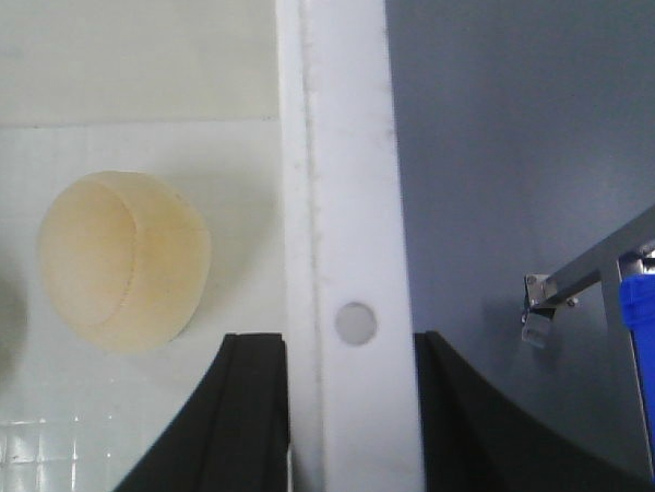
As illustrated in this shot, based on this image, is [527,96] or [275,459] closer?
[275,459]

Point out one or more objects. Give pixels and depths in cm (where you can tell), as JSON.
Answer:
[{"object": "yellow ball", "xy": [123, 259], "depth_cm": 25.5}, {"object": "metal frame leg", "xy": [543, 300]}]

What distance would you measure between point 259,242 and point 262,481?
241mm

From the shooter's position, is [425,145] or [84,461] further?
[425,145]

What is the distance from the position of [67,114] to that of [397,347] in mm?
293

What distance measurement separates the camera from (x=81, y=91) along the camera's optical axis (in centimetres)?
28.7

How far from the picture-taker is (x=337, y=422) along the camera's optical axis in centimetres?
8.2

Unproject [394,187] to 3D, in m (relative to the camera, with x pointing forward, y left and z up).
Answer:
(0.092, -0.011, 0.010)

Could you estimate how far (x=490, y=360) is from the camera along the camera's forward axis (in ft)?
3.721

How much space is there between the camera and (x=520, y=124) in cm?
125.1

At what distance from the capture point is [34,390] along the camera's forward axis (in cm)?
30.9

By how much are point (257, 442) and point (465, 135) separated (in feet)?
4.100

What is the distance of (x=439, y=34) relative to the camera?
1.322 m

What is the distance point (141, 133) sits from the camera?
32.3cm

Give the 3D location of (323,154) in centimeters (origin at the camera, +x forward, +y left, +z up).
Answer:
(9.3, 0.1, 1.6)

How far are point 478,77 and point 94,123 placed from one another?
1.134 meters

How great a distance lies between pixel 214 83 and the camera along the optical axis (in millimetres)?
281

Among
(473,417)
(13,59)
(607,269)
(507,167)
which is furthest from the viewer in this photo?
(507,167)
